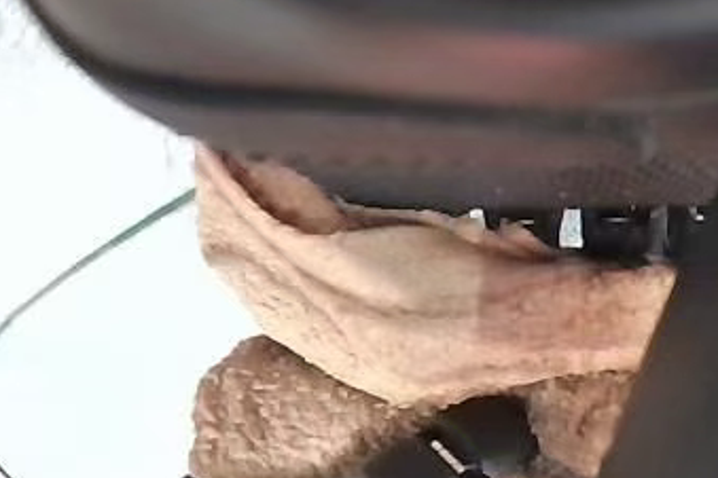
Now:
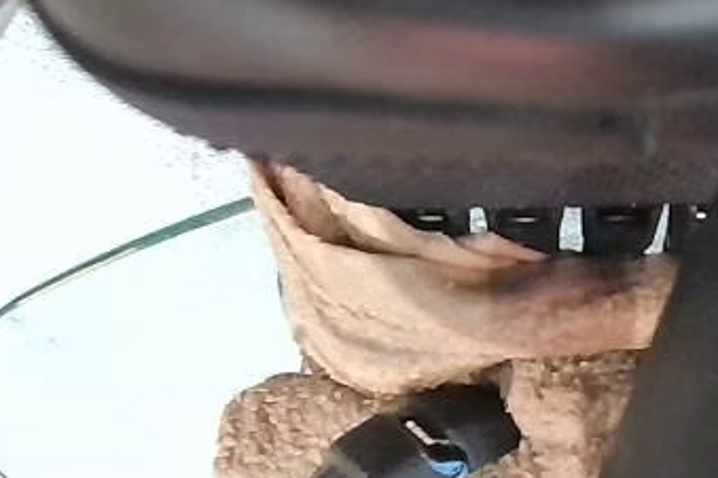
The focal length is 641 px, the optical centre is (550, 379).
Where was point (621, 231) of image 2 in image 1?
on the gripper
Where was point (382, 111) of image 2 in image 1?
on the gripper
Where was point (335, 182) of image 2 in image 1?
on the gripper
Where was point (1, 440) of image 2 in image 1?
[32, 466]
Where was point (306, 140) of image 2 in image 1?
on the gripper
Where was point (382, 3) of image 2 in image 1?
on the gripper
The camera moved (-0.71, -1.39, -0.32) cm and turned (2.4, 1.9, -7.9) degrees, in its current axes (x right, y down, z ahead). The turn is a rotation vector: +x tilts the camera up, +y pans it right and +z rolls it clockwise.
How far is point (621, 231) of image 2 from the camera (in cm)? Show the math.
Same point in image 1: it moves with the camera, so can't triangulate
Depth ≈ 10.8 cm
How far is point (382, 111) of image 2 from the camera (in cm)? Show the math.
Same point in image 1: it moves with the camera, so can't triangulate
Depth ≈ 5.7 cm
